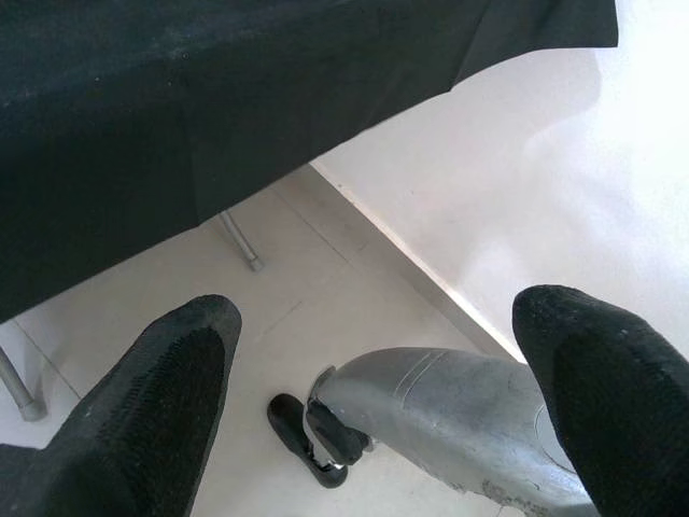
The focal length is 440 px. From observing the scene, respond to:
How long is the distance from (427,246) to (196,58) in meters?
0.720

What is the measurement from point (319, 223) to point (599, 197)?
0.610m

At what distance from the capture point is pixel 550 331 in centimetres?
8.5

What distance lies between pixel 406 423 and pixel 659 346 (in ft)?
0.929

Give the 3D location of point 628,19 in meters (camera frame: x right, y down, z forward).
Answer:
(0.288, -0.245, 0.440)

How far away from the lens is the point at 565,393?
8.1 cm

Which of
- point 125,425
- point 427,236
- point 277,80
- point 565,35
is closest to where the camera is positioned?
point 125,425

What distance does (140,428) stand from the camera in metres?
0.062

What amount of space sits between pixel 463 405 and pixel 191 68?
255 millimetres

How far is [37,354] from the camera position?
0.746 m

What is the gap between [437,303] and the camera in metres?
0.969

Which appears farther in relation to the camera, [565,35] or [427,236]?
[427,236]

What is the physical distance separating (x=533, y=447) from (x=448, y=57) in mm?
310

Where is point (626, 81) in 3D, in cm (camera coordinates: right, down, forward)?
(30.6, -19.5, 47.2)

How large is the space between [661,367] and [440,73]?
0.374 meters

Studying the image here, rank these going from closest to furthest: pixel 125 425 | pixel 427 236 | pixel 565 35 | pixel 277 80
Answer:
pixel 125 425
pixel 277 80
pixel 565 35
pixel 427 236

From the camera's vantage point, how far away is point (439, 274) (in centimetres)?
90.9

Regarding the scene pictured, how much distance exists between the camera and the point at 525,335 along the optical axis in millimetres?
94

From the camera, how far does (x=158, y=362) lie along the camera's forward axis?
0.069 meters

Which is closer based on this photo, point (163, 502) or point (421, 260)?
point (163, 502)

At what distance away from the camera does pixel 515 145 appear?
61.1 centimetres

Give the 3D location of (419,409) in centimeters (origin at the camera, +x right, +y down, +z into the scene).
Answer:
(5.3, 11.0, 31.7)

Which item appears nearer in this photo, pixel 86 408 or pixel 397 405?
pixel 86 408
